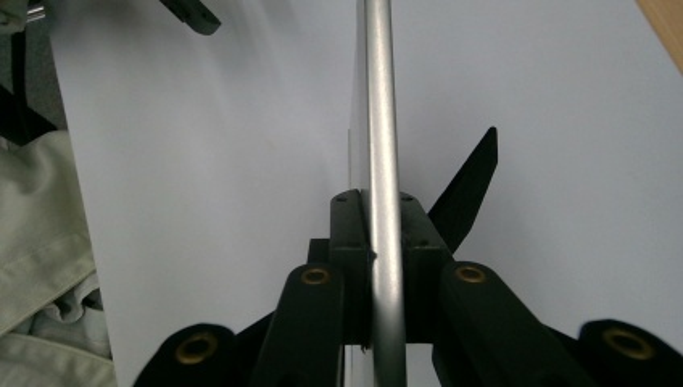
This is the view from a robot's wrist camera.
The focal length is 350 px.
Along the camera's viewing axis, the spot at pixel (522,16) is 30.6 cm out.
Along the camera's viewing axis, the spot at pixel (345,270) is 7.6 cm out.
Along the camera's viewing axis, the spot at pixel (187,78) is 31.1 cm out.
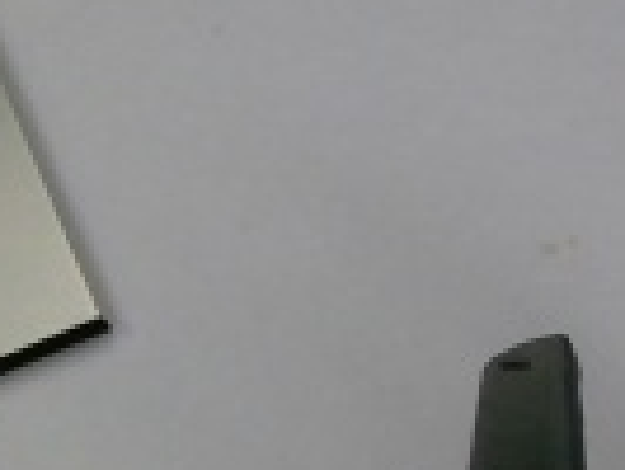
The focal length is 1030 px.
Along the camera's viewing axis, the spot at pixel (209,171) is 22.2 cm out.
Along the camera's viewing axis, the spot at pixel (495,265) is 20.2 cm out.
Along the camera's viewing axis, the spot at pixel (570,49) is 23.0 cm out.
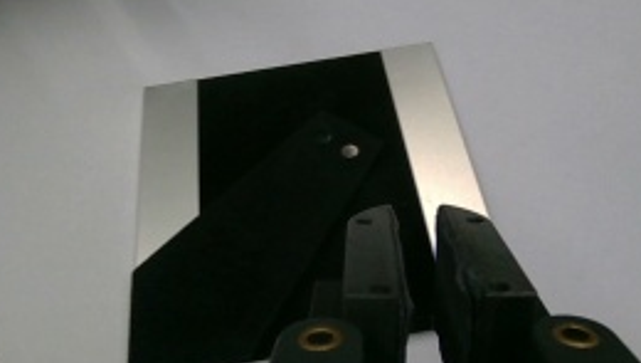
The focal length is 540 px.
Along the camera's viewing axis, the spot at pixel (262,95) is 29.0 cm out.
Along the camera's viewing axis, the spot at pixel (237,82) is 29.7 cm out.
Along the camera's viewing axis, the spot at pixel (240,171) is 26.5 cm out.
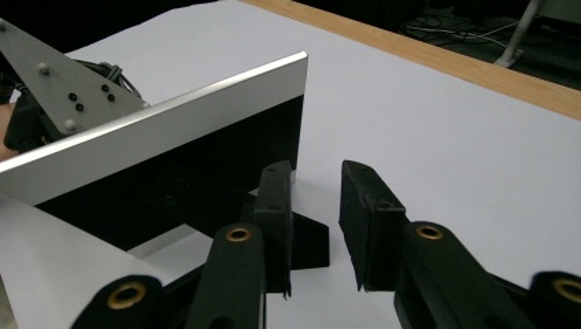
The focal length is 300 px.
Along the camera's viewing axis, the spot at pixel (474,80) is 41.7 cm out.
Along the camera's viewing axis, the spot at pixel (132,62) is 47.9 cm out.
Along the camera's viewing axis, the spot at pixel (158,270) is 24.9 cm out.
